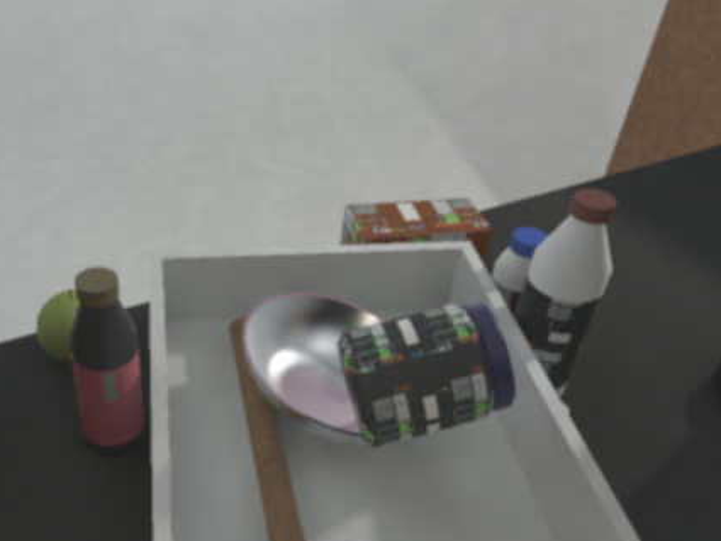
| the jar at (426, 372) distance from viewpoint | 0.525 meters |
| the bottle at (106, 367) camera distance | 0.541 meters |
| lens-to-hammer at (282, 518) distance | 0.538 meters |
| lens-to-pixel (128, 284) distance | 2.141 meters |
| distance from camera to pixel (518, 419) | 0.648 meters |
